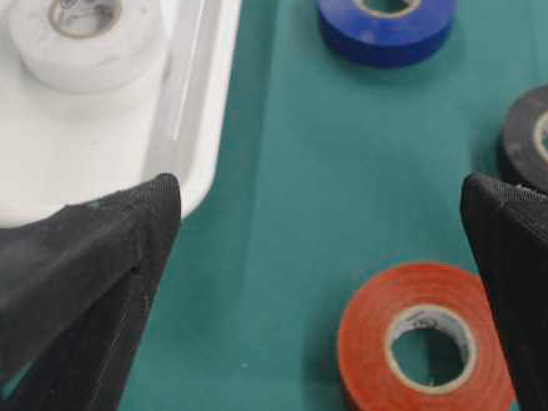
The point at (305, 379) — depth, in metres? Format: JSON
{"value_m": 0.335}
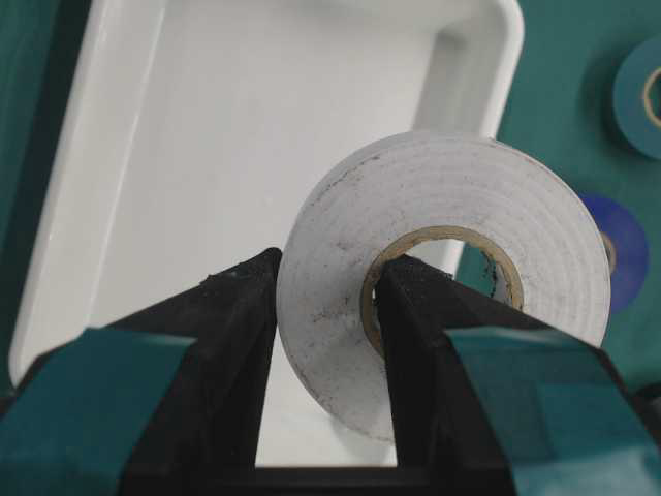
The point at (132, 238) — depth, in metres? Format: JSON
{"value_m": 0.398}
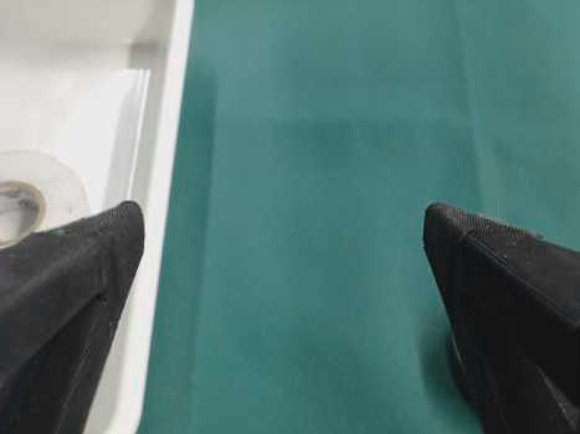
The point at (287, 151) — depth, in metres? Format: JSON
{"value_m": 0.427}
